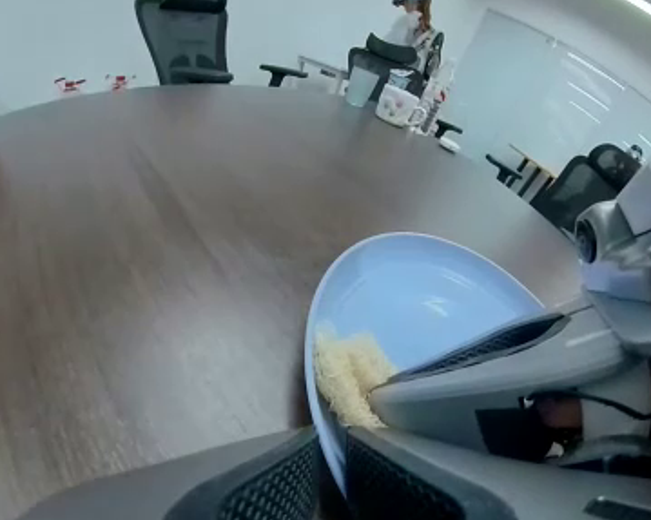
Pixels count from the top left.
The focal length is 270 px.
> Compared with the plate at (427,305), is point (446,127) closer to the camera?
No
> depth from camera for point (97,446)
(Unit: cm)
8.4 cm
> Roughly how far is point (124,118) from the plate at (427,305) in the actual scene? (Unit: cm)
44.9 cm
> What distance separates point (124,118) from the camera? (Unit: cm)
32.4 cm
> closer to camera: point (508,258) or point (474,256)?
Point (474,256)
